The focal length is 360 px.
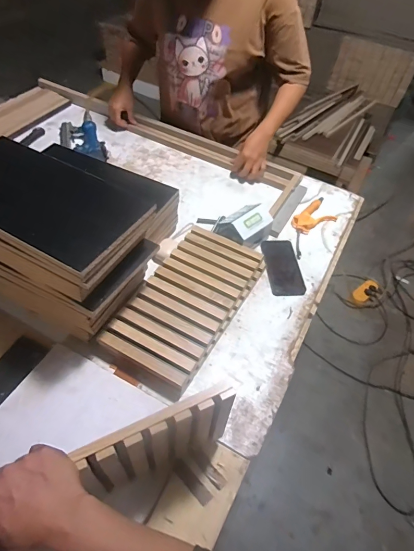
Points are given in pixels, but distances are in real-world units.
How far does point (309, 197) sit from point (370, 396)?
95.9 centimetres

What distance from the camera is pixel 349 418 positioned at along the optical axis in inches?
57.30

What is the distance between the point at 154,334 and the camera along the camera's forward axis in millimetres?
684

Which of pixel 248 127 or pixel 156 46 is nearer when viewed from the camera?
pixel 156 46

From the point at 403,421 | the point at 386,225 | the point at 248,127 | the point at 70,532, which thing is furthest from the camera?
the point at 386,225

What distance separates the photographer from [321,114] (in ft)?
6.299

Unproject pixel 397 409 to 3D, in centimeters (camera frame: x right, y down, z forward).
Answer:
(78.3, 55.1, 148.6)

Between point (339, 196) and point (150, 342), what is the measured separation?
2.336 ft

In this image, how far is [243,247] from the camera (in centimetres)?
84.5

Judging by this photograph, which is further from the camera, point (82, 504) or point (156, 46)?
point (156, 46)

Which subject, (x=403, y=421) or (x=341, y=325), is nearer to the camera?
(x=403, y=421)

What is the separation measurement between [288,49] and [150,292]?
0.777 meters

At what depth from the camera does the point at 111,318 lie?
70.3cm

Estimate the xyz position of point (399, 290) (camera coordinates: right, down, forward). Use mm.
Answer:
(988, 76, 1850)

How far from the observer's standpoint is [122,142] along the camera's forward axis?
1126 mm

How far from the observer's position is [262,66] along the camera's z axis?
3.531 feet

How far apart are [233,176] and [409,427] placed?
1222 mm

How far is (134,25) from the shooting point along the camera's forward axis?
1.066 m

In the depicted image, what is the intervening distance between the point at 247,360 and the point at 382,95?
2085 mm

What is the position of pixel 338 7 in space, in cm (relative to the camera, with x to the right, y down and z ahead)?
(78.0, -159.3, 213.8)

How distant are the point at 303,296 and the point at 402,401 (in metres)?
1.029

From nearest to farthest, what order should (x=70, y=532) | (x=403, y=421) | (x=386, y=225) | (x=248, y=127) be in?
(x=70, y=532), (x=248, y=127), (x=403, y=421), (x=386, y=225)

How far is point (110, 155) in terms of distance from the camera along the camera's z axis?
42.35 inches
